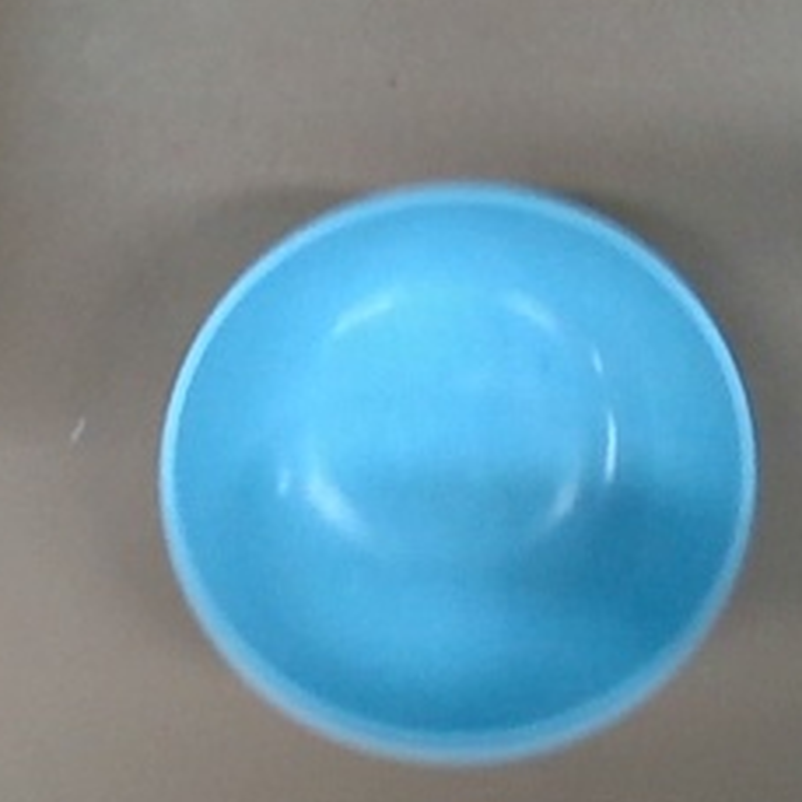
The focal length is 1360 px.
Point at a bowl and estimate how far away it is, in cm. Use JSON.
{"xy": [460, 457], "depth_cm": 35.0}
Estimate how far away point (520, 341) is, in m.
0.340
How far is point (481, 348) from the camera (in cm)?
34.2
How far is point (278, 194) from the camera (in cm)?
35.2
